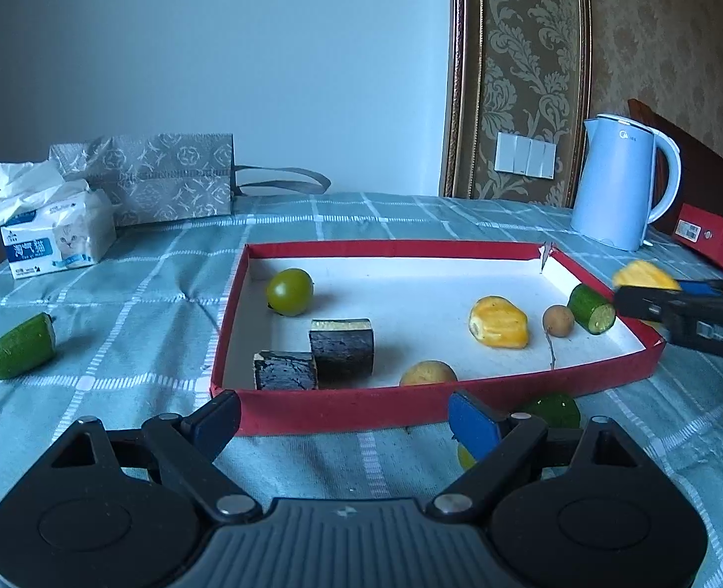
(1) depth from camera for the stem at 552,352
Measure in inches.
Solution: 10.1 inches
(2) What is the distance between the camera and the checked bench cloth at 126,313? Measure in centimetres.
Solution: 26.3 centimetres
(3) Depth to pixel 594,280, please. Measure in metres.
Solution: 0.306 metres
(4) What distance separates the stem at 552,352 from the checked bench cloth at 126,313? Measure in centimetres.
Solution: 34.3 centimetres
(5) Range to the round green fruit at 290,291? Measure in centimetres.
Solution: 26.2 centimetres
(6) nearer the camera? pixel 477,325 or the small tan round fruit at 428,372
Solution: The small tan round fruit at 428,372
